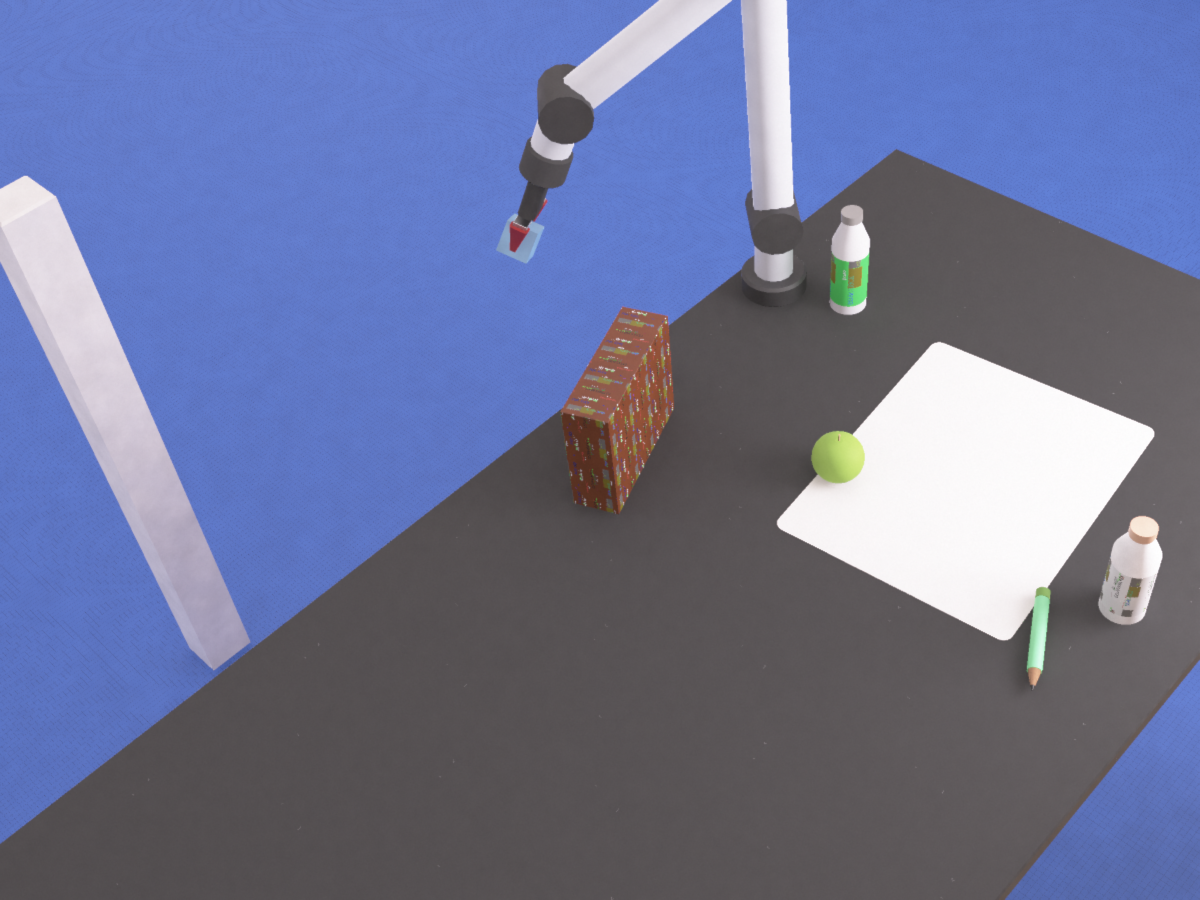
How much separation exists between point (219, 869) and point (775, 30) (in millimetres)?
1196

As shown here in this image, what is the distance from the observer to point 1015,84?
4081mm

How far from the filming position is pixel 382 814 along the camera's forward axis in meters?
1.613

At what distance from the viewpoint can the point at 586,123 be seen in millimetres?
1903

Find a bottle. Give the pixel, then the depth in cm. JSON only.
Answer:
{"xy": [849, 263], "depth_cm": 204.6}

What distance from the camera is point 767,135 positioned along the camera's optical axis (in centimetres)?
194.3

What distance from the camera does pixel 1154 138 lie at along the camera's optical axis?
3855 mm

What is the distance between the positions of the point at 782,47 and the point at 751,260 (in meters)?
0.383

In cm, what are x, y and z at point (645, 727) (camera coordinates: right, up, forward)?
(5.2, -31.6, 166.2)

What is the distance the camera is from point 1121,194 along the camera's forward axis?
370.5 cm

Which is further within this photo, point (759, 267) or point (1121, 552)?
point (759, 267)

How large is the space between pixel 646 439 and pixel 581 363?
1.535m

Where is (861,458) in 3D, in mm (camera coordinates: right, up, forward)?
(333, -11, 1857)

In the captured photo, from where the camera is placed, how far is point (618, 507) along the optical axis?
6.161ft

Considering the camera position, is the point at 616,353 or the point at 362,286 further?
the point at 362,286

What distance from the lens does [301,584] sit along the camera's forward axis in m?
3.050

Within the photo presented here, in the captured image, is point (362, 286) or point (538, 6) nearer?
point (362, 286)

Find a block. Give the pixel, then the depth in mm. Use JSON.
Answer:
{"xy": [526, 243], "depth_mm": 2056}

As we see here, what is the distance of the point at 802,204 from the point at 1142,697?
2345 millimetres
